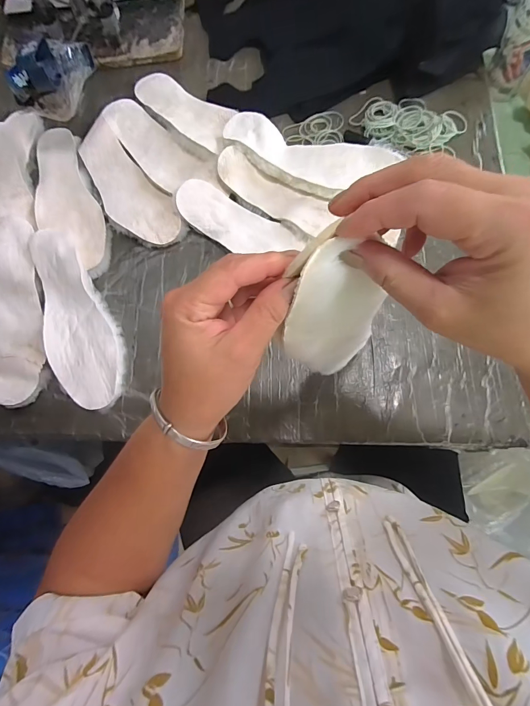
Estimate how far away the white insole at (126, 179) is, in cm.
55.4
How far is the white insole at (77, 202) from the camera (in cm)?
56.5
